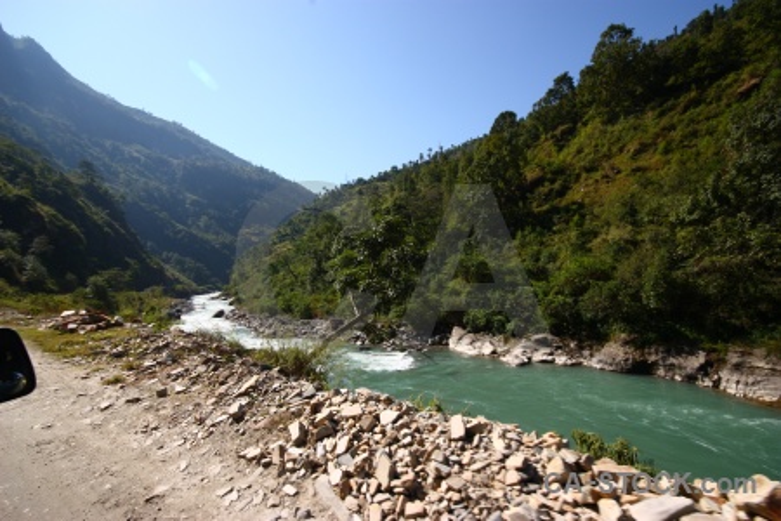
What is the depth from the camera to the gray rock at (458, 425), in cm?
450.8
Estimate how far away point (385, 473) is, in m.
3.900
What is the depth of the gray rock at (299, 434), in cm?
475.8
